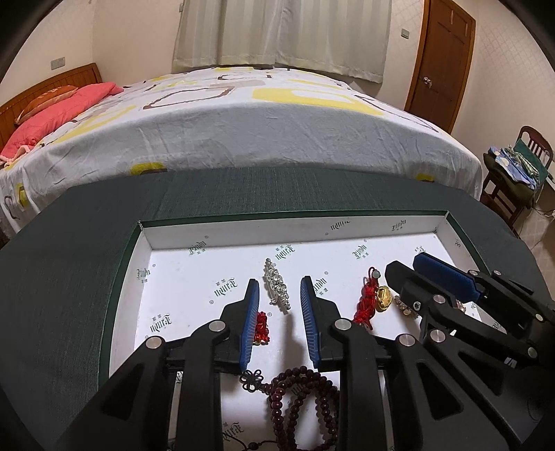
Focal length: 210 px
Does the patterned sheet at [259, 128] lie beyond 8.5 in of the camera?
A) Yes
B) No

A)

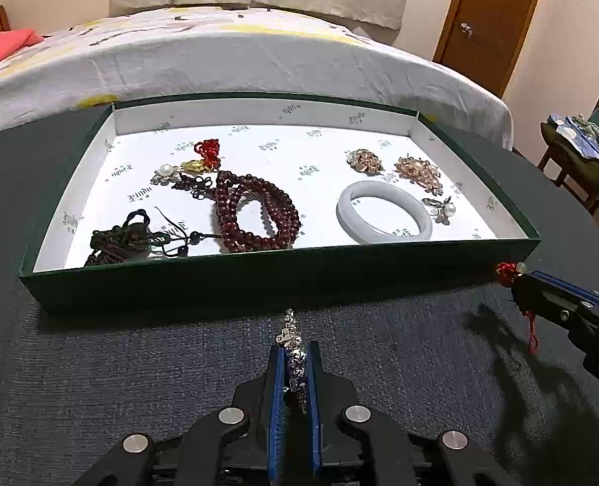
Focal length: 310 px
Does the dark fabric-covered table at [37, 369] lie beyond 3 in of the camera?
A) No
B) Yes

B)

